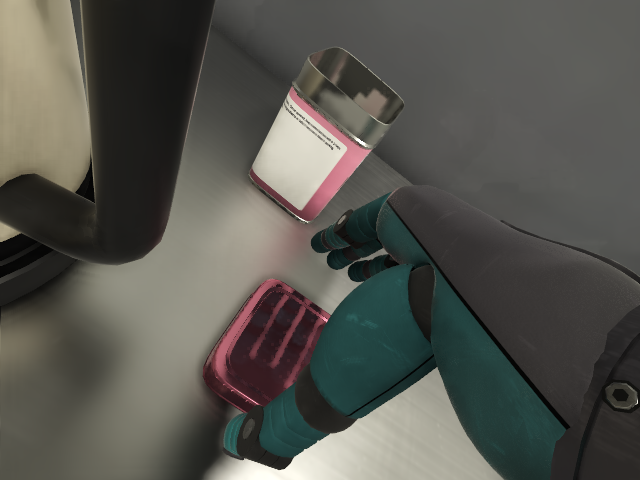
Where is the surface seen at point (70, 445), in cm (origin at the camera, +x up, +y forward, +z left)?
(-8.8, 13.6, 10.7)

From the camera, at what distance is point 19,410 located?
13.5cm

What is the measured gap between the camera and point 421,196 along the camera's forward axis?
109 millimetres

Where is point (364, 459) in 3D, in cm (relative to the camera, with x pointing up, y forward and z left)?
(-13.6, 19.7, -2.7)

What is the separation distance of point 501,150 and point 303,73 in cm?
28.5

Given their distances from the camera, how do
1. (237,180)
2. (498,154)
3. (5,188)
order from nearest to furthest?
(5,188) → (237,180) → (498,154)

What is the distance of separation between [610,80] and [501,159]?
0.115m

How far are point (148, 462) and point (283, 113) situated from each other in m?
0.220

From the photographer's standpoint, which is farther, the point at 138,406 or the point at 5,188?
the point at 138,406

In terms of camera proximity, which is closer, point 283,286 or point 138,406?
point 138,406

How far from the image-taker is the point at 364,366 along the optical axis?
0.083 m

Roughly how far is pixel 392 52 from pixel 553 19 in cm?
15.0

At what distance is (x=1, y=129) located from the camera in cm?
10.9

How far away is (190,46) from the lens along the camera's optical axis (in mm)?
65

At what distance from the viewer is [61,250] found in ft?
0.402

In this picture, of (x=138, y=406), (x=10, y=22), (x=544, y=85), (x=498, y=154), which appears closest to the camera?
(x=10, y=22)

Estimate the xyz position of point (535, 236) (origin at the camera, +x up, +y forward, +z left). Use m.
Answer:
(0.001, 0.081, -0.055)

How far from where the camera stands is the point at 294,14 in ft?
1.216

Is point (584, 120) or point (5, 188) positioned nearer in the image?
point (5, 188)

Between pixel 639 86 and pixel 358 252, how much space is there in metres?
0.343

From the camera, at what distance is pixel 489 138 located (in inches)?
14.90

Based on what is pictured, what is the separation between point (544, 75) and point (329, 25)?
236 mm

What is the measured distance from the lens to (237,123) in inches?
12.57
